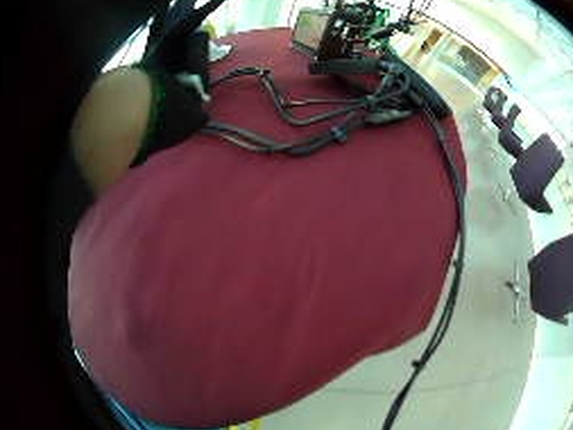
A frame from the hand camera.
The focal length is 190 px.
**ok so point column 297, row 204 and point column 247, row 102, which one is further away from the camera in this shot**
Point column 247, row 102.

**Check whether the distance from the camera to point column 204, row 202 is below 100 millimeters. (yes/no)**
No.

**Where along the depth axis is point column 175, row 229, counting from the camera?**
128 millimeters.

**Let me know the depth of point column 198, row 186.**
141 millimeters.

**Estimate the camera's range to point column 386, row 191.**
145 millimeters.

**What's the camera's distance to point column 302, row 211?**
135 millimeters.

